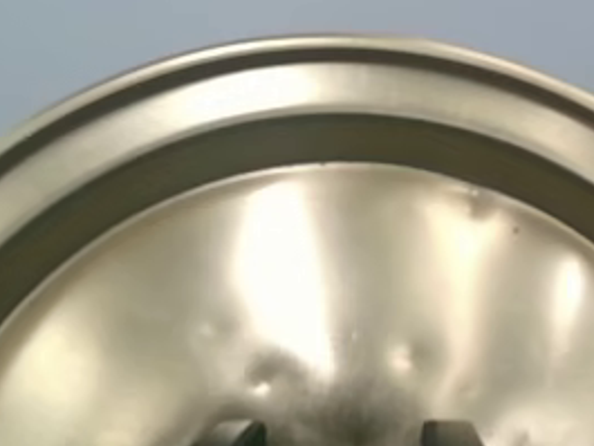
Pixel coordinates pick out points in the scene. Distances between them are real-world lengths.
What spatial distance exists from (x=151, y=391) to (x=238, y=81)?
5.1 cm

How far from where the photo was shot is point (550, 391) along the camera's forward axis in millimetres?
136

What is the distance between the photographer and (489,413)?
136 millimetres

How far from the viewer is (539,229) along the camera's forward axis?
141 millimetres

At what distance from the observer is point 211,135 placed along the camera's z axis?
0.143 metres

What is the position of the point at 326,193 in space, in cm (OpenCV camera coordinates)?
(0.5, -0.5, 14.6)

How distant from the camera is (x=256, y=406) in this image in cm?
13.9

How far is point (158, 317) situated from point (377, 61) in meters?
0.054

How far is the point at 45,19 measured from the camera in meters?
0.356

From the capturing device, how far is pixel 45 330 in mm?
147

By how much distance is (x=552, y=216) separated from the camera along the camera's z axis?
0.463 ft

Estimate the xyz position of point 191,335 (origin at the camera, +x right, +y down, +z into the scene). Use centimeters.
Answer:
(-1.6, 1.8, 14.3)

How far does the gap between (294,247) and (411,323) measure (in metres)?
0.023

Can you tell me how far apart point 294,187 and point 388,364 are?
33 mm

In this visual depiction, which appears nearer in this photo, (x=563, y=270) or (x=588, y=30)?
(x=563, y=270)

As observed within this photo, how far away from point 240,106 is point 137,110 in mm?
16

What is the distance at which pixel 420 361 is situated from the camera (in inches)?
5.43

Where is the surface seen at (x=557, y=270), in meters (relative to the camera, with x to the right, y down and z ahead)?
(0.043, 0.008, 0.140)

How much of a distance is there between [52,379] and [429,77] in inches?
3.03

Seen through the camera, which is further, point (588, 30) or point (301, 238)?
point (588, 30)

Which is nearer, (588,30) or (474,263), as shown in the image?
(474,263)
